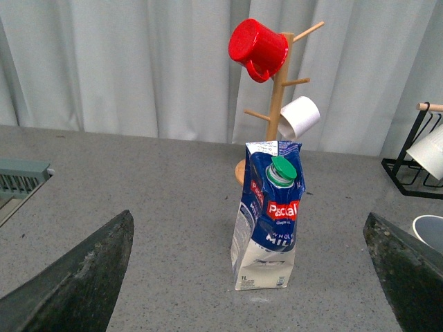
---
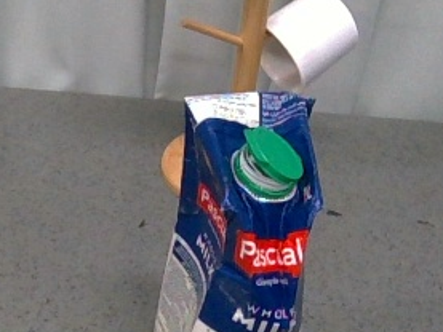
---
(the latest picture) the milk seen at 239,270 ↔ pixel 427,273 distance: 298 millimeters.
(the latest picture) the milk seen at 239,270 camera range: 294 millimeters.
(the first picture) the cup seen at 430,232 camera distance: 378 millimeters.
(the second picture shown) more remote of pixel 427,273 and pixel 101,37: Pixel 101,37.
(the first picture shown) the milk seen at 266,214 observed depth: 293 millimeters.
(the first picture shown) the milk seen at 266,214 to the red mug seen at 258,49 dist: 254 millimeters.
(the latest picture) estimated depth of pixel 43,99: 692 millimeters.
